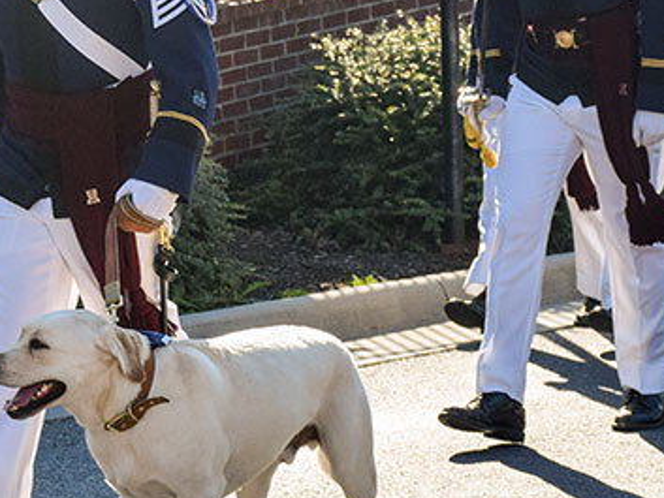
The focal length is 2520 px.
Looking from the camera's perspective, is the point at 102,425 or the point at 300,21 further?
the point at 300,21

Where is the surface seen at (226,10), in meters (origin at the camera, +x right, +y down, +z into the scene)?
(-0.57, -1.30, 13.69)

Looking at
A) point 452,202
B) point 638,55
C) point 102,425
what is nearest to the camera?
point 102,425

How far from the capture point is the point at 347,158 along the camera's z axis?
1298 cm

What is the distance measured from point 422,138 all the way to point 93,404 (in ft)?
21.9

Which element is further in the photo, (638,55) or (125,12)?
(638,55)

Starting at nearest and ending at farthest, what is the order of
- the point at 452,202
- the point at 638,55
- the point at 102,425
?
1. the point at 102,425
2. the point at 638,55
3. the point at 452,202

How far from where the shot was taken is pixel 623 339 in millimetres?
9221

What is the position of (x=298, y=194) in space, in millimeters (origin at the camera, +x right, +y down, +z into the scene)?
(-176, -283, 13070)

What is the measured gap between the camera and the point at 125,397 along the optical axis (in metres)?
6.30

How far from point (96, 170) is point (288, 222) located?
5973mm

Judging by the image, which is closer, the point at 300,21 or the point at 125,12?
the point at 125,12

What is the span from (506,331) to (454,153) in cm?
348

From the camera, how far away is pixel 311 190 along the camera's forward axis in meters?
13.0

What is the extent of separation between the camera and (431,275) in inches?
460

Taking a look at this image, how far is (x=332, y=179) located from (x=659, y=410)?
3.99m

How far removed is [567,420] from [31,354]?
3601 mm

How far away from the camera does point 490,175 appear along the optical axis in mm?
9790

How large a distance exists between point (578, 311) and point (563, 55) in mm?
2729

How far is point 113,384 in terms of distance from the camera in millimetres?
6276

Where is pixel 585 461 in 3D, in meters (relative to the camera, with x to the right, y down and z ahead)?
(0.87, 0.73, 8.74)

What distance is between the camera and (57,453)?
28.8ft

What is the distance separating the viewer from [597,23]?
890cm
